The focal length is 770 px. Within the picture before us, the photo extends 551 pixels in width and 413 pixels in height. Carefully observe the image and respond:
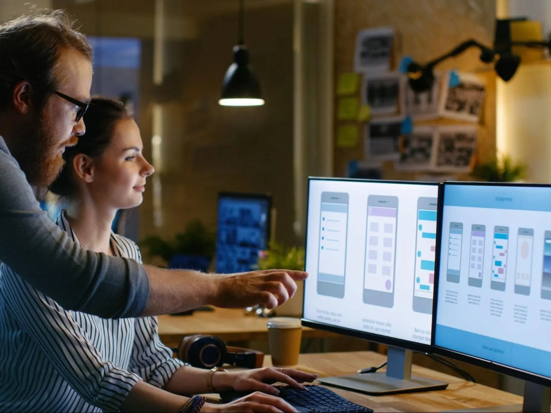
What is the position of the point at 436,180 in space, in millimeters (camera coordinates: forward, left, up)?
(3569, -736, 121)

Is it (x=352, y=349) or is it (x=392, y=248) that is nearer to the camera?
(x=392, y=248)

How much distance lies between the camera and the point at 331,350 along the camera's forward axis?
12.7 feet

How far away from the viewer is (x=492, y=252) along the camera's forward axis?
1.49 meters

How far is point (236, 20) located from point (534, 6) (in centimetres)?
155

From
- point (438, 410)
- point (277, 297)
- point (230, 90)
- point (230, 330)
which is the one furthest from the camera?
point (230, 90)

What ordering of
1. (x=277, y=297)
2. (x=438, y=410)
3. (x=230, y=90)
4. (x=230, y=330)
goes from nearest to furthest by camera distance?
(x=277, y=297), (x=438, y=410), (x=230, y=330), (x=230, y=90)

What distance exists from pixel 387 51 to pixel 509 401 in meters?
2.39

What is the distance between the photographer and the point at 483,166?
324cm

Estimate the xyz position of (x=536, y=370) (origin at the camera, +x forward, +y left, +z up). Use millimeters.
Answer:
(1354, -450, -284)

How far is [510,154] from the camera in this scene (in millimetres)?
3254

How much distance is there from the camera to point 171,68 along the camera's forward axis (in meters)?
3.90

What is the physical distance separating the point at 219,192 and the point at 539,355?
2.30 metres

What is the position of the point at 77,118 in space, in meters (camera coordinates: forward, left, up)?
(1.52, 0.39, 0.17)

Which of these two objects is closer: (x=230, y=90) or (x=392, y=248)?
(x=392, y=248)

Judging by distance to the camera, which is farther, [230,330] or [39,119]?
[230,330]

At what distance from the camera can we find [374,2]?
388 cm

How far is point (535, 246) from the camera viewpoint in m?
1.38

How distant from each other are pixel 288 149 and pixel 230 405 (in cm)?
283

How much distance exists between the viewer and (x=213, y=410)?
4.59 feet

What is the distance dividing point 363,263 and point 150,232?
86.9 inches

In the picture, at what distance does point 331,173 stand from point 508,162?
1.17m

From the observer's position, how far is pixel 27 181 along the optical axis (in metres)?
1.30
